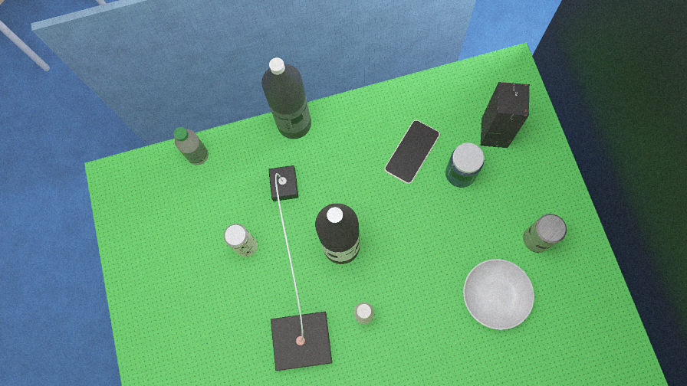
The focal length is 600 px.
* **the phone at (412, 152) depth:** 1.49 m.
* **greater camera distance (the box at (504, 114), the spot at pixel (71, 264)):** The spot at pixel (71, 264).
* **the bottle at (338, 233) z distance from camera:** 1.18 m.
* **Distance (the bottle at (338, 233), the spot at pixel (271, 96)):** 0.34 m.
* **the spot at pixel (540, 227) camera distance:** 1.31 m.
